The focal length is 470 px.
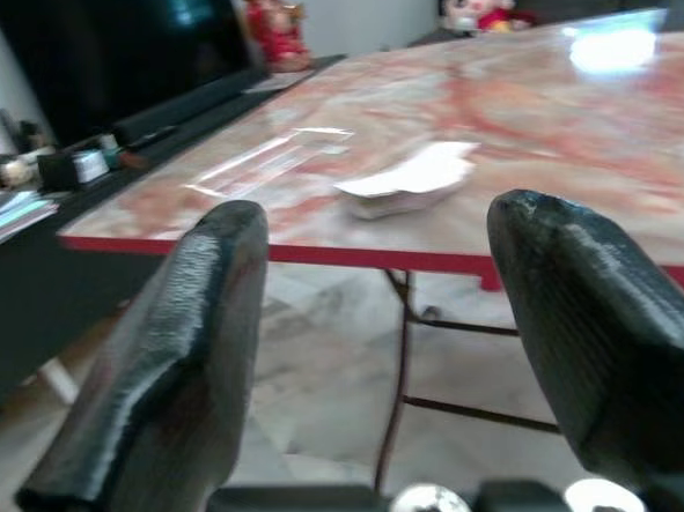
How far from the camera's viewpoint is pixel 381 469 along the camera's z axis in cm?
87.1

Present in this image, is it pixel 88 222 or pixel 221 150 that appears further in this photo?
pixel 221 150

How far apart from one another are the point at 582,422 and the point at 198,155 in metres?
0.674

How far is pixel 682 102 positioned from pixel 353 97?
454 millimetres

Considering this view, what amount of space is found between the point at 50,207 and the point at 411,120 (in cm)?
91.5

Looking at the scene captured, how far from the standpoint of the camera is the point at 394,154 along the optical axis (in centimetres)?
51.0

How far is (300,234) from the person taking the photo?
39.9 centimetres

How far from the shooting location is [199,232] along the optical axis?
2.90 inches

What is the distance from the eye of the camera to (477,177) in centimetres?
42.2

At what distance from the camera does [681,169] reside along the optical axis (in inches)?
13.95

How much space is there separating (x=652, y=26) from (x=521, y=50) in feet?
0.757

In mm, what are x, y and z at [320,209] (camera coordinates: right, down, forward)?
(-21, -43, 431)

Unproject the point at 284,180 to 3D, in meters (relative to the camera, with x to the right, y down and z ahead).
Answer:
(-0.064, -0.082, 0.511)

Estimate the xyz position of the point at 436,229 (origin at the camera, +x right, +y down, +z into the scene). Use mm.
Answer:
(73, -20, 362)

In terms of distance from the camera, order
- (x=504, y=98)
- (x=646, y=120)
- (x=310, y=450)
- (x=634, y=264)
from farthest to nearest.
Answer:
(x=310, y=450) → (x=504, y=98) → (x=646, y=120) → (x=634, y=264)

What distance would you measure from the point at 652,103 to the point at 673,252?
0.296 meters

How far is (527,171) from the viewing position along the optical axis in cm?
41.2

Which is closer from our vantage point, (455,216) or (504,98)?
(455,216)

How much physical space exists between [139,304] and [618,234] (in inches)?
2.71

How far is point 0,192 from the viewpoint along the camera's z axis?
1.106 metres

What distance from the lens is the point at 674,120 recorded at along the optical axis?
0.438 m

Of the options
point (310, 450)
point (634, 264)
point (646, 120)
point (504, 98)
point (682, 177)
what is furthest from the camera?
point (310, 450)

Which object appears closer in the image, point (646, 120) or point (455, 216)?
point (455, 216)
